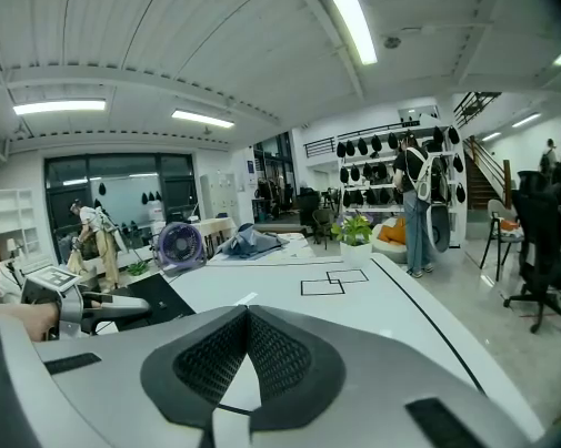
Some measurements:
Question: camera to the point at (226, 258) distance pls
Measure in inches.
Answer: Around 42.0 inches.

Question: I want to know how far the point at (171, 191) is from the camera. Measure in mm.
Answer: 3739 millimetres, roughly.

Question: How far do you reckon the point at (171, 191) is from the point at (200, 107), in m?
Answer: Somewhere around 2.267 metres.

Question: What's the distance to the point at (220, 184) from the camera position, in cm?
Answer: Around 413.2 centimetres.

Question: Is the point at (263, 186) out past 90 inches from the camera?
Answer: yes

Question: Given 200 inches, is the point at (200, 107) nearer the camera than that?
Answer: yes

